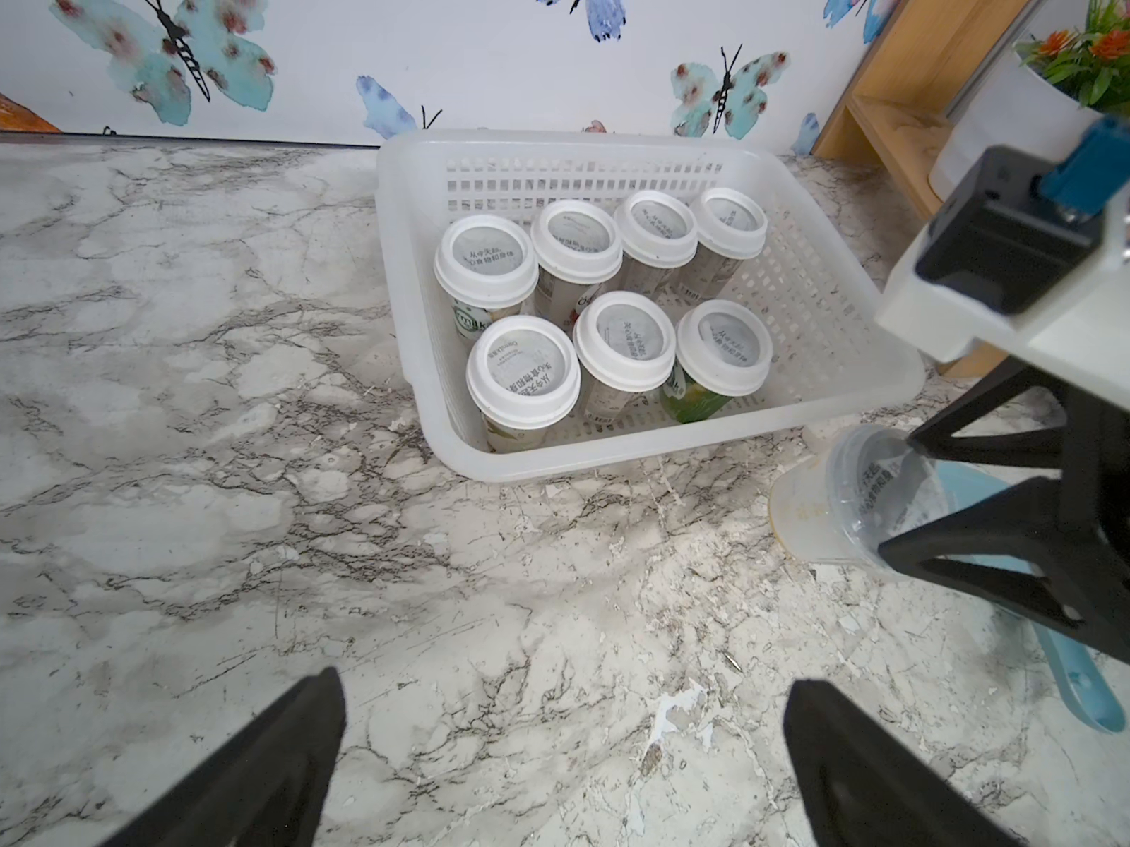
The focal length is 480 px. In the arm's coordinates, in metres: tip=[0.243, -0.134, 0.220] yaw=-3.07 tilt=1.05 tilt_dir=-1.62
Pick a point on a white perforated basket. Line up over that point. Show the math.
White perforated basket: pixel (845, 368)
Spot straight below the gripper: (485, 738)
Error right in the image ≈ 0.240 m
Error up in the image ≈ 0.218 m
Image right, in the arm's axes = (cos(yaw), sin(yaw)) = (cos(-3.07), sin(-3.07)) = (-0.997, -0.072)
Image up, in the arm's axes = (-sin(yaw), cos(yaw)) = (0.072, -0.997)
Move = error right × image right + error up × image up = 0.240 × (-0.997, -0.072) + 0.218 × (0.072, -0.997) = (-0.224, -0.235) m
New position = tip + move = (0.243, -0.134) + (-0.224, -0.235) = (0.019, -0.369) m
Length of the move = √((-0.224)² + (-0.235)²) = 0.325 m
Lined up before the move (within 0.02 m)? 0.325 ≥ 0.02, so no
